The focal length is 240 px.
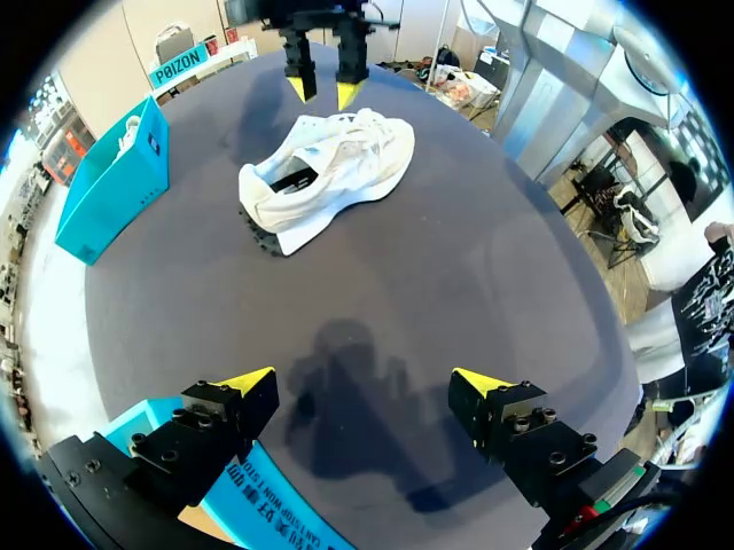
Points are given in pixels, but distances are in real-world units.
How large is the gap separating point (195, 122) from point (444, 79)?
7.355 feet

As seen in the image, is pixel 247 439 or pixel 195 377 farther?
pixel 195 377

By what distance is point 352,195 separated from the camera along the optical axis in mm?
309

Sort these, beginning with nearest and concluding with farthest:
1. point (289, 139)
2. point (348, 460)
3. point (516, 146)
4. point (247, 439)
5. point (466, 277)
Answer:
point (247, 439), point (348, 460), point (289, 139), point (466, 277), point (516, 146)

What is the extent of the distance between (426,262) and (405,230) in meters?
0.05

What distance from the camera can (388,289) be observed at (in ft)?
0.98

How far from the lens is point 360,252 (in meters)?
0.31

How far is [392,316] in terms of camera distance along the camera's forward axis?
0.29 m

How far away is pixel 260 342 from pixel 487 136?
1.914ft

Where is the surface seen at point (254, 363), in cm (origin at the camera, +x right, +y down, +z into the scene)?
(-13.4, 10.0, 25.9)

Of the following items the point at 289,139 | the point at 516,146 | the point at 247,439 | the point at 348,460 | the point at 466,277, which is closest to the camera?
the point at 247,439

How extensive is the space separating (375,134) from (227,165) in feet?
0.93

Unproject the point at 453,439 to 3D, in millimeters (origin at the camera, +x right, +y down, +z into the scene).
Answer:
(109, 196, 239)

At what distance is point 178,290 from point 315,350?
0.756ft

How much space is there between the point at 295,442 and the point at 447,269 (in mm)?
292

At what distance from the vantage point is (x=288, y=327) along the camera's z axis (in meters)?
0.28

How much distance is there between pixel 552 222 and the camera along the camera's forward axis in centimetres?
35.4

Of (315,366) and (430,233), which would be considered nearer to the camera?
(315,366)

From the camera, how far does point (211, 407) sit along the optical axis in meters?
0.06

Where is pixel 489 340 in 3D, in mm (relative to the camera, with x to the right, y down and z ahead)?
(162, 78, 281)

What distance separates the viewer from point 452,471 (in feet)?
0.73

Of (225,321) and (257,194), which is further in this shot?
(225,321)

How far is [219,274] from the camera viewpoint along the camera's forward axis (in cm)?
29.4
